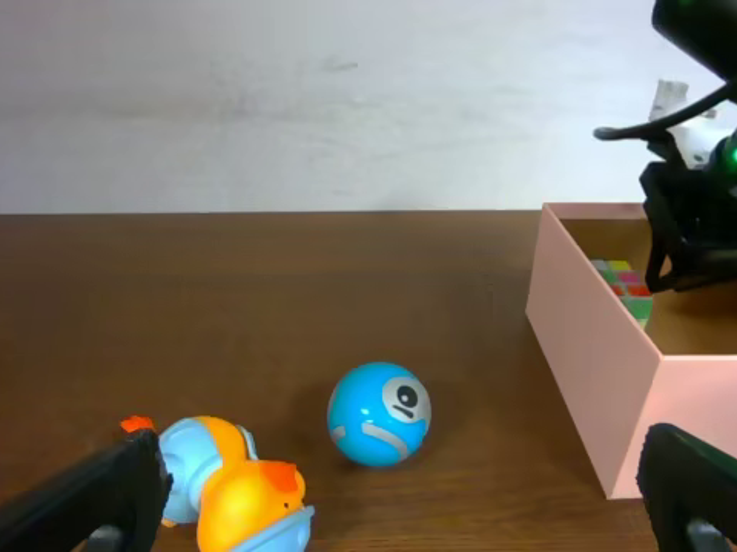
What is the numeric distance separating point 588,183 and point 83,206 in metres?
0.62

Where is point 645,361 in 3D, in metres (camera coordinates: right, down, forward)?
(0.132, 0.041, 0.226)

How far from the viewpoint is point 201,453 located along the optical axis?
243 mm

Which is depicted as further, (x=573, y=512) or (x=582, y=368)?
(x=582, y=368)

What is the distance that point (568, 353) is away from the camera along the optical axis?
32.3 cm

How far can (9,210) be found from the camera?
2.076 feet

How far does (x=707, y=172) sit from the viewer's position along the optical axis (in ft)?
0.90

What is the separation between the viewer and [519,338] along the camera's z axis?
39.2 cm

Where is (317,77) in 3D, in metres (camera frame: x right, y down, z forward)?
(-0.055, -0.215, 0.545)

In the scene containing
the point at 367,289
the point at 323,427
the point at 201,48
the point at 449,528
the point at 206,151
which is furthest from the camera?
the point at 206,151

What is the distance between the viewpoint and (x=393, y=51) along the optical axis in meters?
0.53

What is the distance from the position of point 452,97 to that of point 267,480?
45.7 centimetres

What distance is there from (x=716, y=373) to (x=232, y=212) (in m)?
0.54

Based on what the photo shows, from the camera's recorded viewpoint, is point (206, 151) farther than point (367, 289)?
Yes

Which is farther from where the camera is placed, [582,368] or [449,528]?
[582,368]

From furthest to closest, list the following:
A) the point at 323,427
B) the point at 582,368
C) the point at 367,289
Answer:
1. the point at 367,289
2. the point at 323,427
3. the point at 582,368

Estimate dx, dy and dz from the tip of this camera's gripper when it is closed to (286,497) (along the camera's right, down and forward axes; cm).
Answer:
(-4.3, 6.6, 13.3)

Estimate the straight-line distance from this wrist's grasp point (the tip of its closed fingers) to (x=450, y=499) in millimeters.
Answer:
200

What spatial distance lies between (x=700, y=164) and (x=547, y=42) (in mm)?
297

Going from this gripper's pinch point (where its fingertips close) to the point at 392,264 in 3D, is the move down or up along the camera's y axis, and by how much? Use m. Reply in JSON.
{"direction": "up", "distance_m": 0.046}

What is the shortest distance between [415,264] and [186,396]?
24.9 centimetres

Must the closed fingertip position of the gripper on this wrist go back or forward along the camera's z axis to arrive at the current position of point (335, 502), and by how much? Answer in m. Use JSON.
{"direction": "forward", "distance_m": 0.178}

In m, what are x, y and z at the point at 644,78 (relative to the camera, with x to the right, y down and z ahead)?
(0.310, -0.222, 0.534)

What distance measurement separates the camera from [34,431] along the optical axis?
1.073 ft

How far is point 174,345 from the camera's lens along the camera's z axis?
1.314ft

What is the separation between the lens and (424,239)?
0.55m

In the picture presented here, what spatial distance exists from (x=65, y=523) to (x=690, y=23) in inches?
12.39
